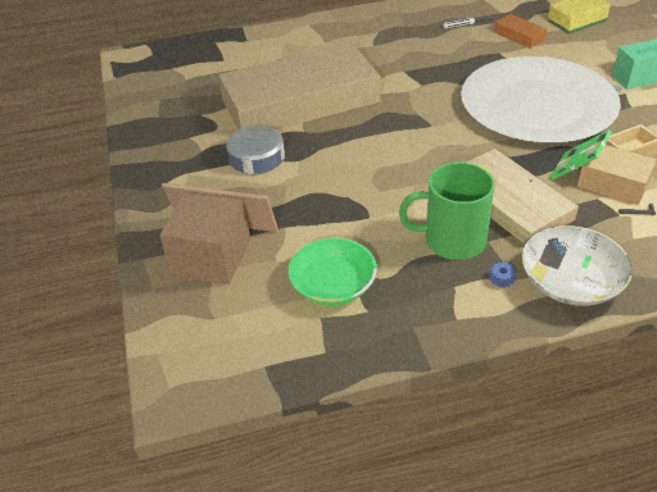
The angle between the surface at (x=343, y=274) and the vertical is 90°.
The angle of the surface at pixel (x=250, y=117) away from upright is 0°.
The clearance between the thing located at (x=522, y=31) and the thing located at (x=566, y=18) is 47 millimeters.
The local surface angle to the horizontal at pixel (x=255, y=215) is 75°.
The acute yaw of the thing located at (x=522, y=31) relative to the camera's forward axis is 39°.
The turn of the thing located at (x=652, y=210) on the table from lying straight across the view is 7°.
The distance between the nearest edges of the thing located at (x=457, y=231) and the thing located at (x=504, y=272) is 34 millimeters.
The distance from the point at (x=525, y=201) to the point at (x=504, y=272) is 123 millimeters.
